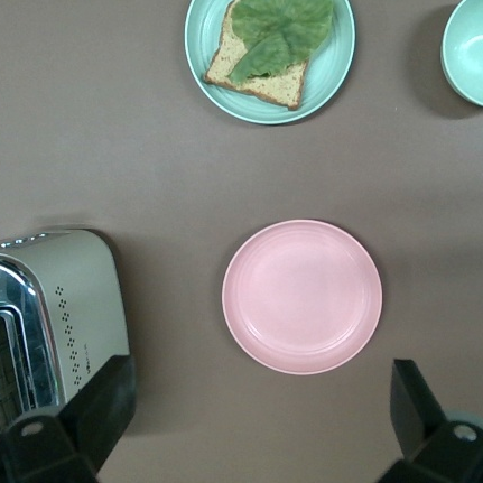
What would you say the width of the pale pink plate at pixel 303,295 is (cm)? 20.3 centimetres
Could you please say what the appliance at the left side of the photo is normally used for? Toasting bread
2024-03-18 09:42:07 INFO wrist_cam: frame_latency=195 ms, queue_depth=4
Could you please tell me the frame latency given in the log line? 195 ms
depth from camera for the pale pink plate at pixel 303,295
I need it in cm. 56.0 centimetres
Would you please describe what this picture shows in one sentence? Seen from above, two dark gripper jaws reach over a grey-brown surface with an empty pink plate, a turquoise plate of bread topped with a green leaf, part of a turquoise bowl and a pale toaster.
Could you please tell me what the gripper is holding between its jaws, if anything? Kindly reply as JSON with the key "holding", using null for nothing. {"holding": null}
